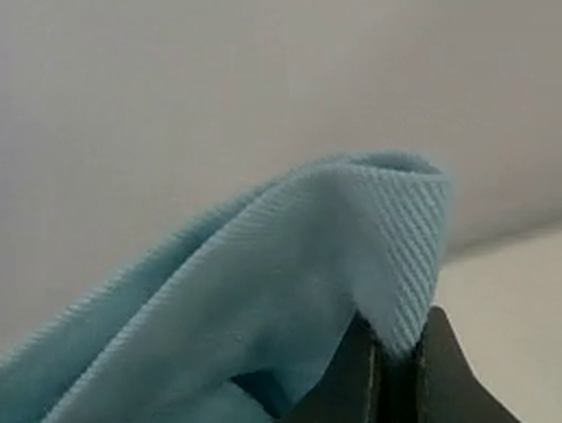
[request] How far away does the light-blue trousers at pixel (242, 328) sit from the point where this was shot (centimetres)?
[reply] 16.2 cm.
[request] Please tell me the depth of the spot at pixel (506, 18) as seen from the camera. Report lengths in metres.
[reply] 0.496 m.
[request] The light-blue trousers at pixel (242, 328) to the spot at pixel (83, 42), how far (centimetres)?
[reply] 28.7 cm.
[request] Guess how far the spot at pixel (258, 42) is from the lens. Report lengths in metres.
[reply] 0.452 m.
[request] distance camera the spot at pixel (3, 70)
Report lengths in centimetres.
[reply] 41.7 cm.
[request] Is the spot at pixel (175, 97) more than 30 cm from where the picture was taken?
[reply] Yes.
